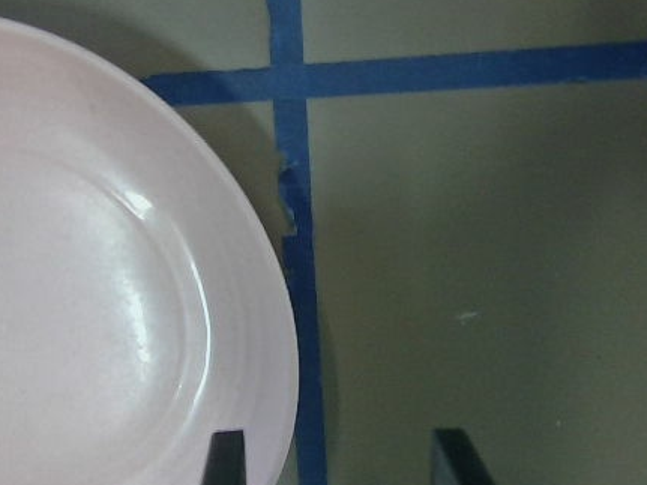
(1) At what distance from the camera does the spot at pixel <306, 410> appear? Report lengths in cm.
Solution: ~23 centimeters
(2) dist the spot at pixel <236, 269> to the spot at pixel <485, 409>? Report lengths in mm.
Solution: ~91 millimeters
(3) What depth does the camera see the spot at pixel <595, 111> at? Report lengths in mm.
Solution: ~199 millimeters
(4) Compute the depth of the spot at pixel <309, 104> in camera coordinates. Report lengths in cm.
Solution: ~20 centimeters
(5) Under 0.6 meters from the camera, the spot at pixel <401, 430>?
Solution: yes
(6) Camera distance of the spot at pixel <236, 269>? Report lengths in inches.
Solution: ~9 inches
